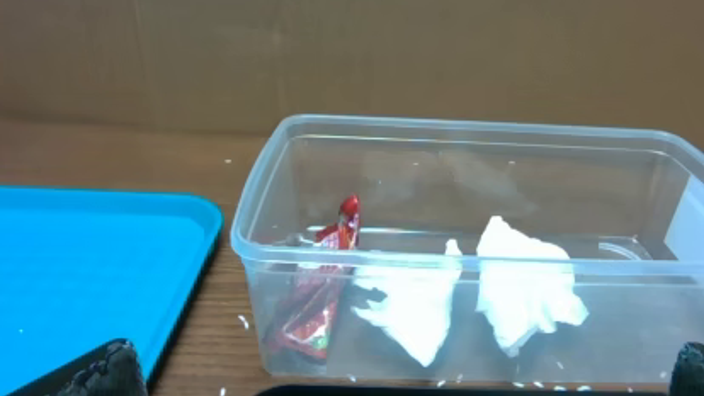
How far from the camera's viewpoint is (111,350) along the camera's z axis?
9.3 centimetres

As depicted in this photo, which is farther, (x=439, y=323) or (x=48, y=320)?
(x=48, y=320)

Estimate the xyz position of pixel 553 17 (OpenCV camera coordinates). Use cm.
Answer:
(20.7, -18.5, 54.0)

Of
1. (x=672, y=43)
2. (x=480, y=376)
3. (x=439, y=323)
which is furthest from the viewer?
(x=672, y=43)

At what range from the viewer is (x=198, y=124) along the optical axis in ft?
2.17

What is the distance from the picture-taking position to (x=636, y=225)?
45.1 centimetres

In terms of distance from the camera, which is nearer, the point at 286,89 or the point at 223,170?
the point at 223,170

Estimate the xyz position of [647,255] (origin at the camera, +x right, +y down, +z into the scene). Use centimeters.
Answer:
(24.5, 4.8, 43.9)

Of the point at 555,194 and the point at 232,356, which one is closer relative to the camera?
the point at 232,356

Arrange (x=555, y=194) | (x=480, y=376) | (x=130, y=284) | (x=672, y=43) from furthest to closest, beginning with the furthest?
(x=672, y=43)
(x=555, y=194)
(x=130, y=284)
(x=480, y=376)

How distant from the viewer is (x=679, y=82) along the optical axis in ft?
1.81

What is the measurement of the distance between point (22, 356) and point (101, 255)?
3.99 inches

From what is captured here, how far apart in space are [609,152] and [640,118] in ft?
0.65

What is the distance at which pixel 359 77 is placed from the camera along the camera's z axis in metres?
0.60

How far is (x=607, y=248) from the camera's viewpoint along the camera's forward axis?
1.477ft

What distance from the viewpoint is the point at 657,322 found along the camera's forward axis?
0.950ft

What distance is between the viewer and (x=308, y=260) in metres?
0.28

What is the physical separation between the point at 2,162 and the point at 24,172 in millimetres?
38

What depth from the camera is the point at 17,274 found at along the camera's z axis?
416 mm

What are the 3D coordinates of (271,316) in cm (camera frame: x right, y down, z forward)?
(-4.3, 6.4, 30.8)

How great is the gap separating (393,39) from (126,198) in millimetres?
301

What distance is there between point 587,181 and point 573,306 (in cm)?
18.5

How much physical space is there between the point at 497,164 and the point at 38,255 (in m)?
0.36
